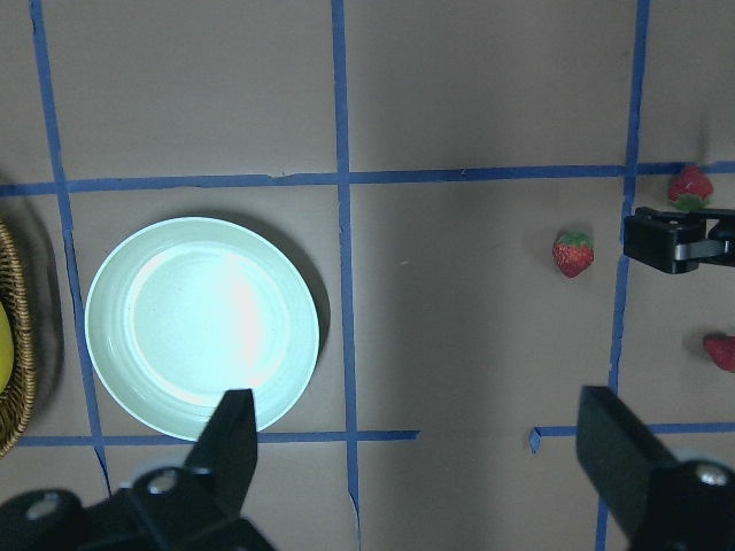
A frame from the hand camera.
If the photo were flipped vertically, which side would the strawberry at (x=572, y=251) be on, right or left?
right
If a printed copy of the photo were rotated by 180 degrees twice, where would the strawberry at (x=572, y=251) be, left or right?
right
